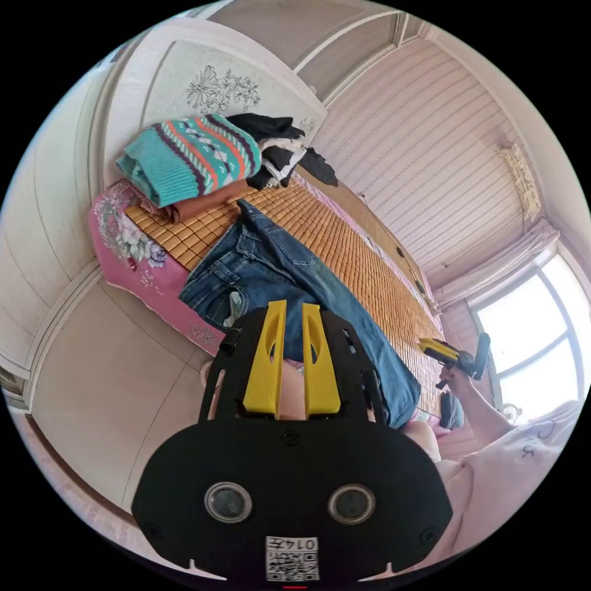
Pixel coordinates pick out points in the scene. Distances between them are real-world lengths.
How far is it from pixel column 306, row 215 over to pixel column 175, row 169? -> 56 cm
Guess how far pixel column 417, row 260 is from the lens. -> 212 cm
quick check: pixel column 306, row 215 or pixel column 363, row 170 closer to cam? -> Pixel column 306, row 215
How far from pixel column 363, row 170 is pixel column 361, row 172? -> 4 cm
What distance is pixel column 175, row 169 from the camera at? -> 24 cm
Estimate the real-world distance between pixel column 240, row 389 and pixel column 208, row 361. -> 77 cm
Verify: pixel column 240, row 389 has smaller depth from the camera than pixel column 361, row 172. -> Yes
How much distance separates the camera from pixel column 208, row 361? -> 69 cm
